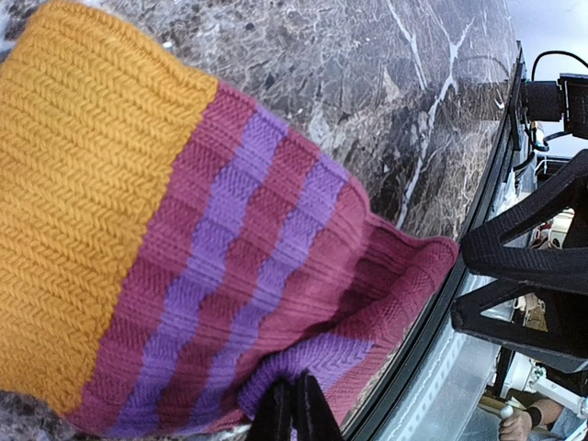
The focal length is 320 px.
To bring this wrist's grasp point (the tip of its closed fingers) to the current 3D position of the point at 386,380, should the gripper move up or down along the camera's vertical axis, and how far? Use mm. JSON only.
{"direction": "down", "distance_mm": 40}

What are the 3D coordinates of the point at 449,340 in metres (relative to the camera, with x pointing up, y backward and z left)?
(-0.094, -0.215, -0.129)

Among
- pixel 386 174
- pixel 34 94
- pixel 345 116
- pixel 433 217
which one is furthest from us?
pixel 433 217

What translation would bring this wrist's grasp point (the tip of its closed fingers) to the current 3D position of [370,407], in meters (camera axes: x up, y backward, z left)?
(-0.056, -0.067, -0.047)

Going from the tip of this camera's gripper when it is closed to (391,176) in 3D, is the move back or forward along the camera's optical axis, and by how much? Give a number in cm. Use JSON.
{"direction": "forward", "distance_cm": 4.2}

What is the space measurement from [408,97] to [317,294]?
0.106 metres

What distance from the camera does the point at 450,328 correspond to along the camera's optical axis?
215mm

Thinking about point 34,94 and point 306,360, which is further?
point 306,360

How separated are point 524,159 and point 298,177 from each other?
0.496m

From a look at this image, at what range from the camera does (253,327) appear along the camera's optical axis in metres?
0.078

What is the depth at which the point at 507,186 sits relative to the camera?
31.2 centimetres

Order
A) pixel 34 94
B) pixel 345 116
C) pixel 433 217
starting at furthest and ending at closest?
pixel 433 217
pixel 345 116
pixel 34 94

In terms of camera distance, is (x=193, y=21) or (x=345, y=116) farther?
(x=345, y=116)

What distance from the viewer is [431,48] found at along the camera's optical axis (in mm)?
151

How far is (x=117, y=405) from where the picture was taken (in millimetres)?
55

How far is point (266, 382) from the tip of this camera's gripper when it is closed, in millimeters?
14

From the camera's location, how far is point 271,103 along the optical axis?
0.086m

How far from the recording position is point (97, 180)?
48 mm

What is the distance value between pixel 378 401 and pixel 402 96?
0.554 feet

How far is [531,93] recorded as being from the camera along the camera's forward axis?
33.2 centimetres

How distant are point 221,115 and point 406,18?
13.2 centimetres

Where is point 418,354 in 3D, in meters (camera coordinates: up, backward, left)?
(-0.088, -0.186, -0.088)

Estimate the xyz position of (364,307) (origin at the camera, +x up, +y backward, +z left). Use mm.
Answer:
(-30, -105, -27)

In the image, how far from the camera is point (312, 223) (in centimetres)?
7.9

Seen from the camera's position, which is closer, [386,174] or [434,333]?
[386,174]

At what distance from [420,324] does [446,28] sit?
7.72 inches

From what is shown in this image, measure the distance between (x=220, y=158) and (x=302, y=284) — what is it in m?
0.041
